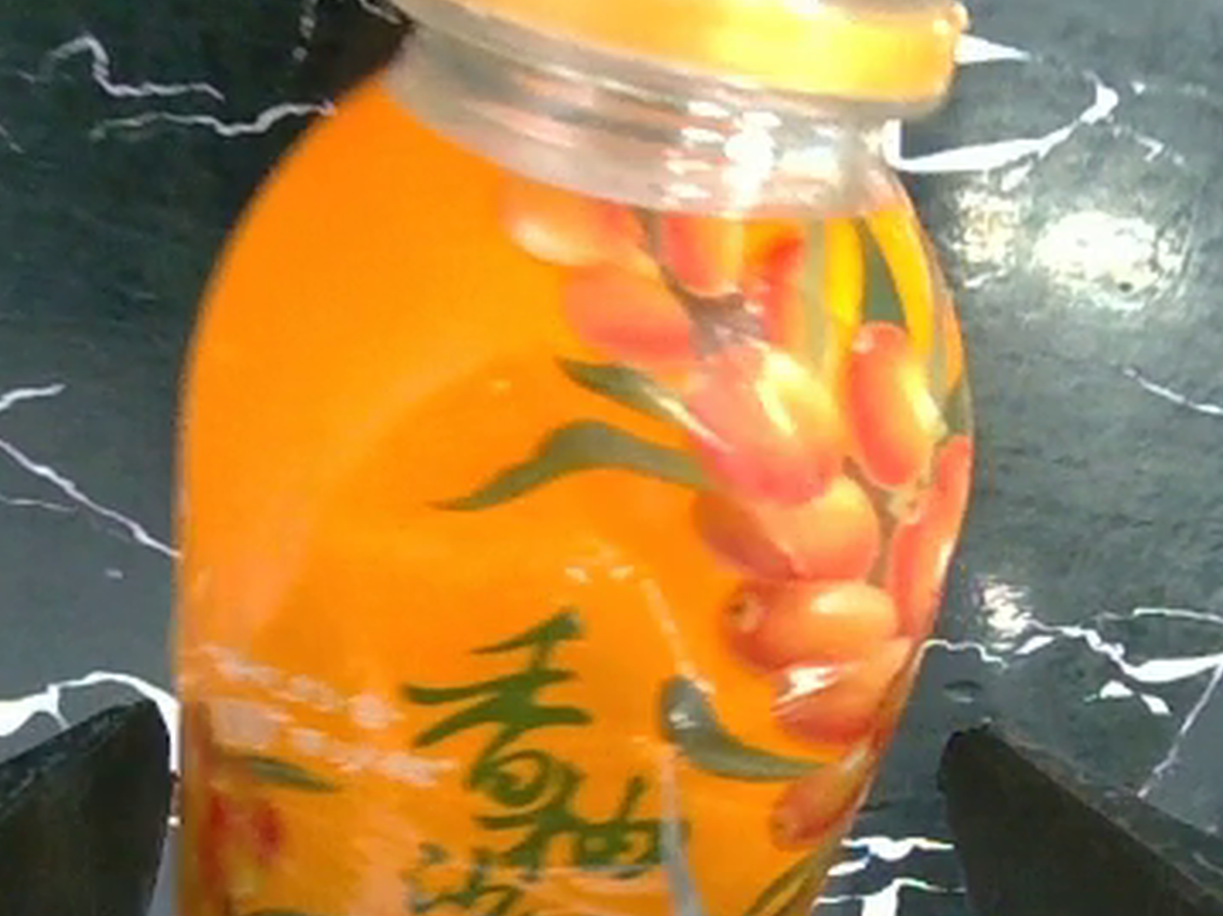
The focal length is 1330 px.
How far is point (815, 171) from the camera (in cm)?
7.7
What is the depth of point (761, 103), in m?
0.074
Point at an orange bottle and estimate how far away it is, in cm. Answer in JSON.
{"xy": [574, 461], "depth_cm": 7.9}
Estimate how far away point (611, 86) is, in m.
0.074
